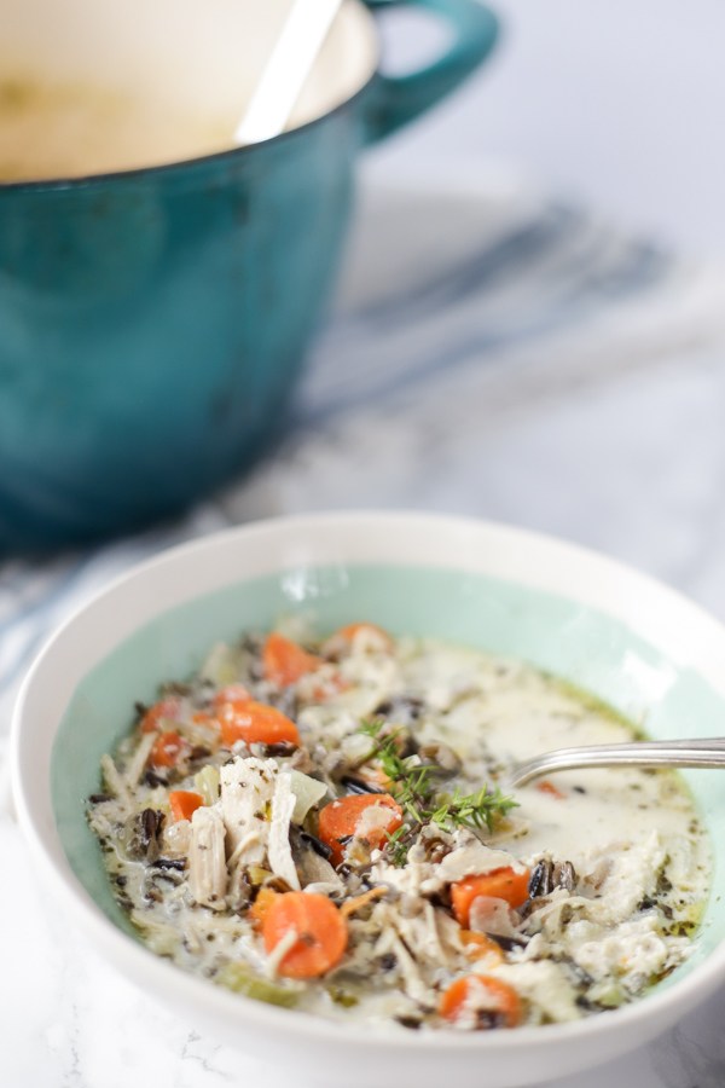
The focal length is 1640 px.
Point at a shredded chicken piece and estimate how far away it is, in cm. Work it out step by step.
Pixel: (283, 833)
Endpoints: (280, 775), (294, 890)
Apparent size = sqrt((294 - 280)^2 + (890 - 775)^2) = 116 px
True size ≈ 2.7 cm
Depth = focal length * true size / apparent size = 1640 * 2.7 / 116 = 38.2 cm
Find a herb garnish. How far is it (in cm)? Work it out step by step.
Pixel: (427, 796)
Endpoints: (359, 731), (491, 831)
Apparent size = sqrt((491 - 359)^2 + (831 - 731)^2) = 166 px
True size ≈ 4.0 cm
Depth = focal length * true size / apparent size = 1640 * 4.0 / 166 = 39.5 cm
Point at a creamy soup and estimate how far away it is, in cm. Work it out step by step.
Pixel: (398, 835)
Endpoints: (103, 777), (707, 893)
Apparent size = sqrt((707 - 103)^2 + (893 - 777)^2) = 615 px
True size ≈ 14.7 cm
Depth = focal length * true size / apparent size = 1640 * 14.7 / 615 = 39.2 cm
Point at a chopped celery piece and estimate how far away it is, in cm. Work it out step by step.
Pixel: (256, 987)
Endpoints: (219, 972), (296, 1001)
Apparent size = sqrt((296 - 219)^2 + (1001 - 972)^2) = 82 px
True size ≈ 1.8 cm
Depth = focal length * true size / apparent size = 1640 * 1.8 / 82 = 36.0 cm
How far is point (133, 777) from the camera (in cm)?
41.4
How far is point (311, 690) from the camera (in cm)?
45.1
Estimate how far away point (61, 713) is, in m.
0.41
